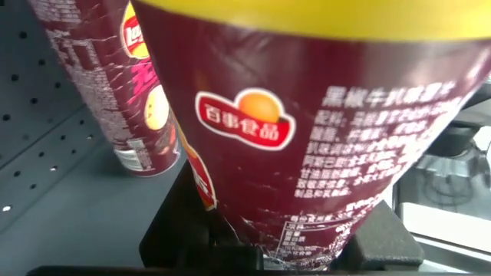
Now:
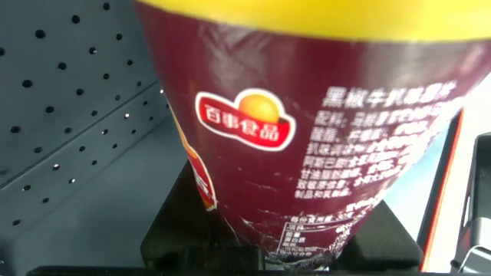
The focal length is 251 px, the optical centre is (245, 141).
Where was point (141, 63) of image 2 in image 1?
[23, 115]
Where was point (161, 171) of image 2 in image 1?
[69, 224]
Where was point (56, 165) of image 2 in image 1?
out of view
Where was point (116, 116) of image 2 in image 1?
[2, 177]
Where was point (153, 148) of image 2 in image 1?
[60, 200]
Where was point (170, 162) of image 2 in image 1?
[79, 213]
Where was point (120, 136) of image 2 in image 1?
[14, 196]
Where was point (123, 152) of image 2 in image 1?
[23, 211]
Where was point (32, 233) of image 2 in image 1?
out of view
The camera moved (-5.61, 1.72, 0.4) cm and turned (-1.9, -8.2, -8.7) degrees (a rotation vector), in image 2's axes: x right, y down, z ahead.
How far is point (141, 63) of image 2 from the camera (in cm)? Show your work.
In image 1: (23, 115)
Lens distortion: small
Corrected for the turn = (23, 115) rotated by (1.9, 8.2, 8.7) degrees = (85, 82)
Parallax in x = 85 - 141 = -56 px
Pixels from centre = 85 - 245 = -160 px
Depth = (focal length × move right - pixels from centre × move ahead) / parallax = (251 × (-5.61) - (-160) × 0.4) / (-56) = (-1408.11 - (-64)) / (-56) = -1344.11 / (-56) = 24.0 cm
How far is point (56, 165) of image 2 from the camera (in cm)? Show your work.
In image 1: out of view, so can't triangulate
Depth ≈ 21.1 cm
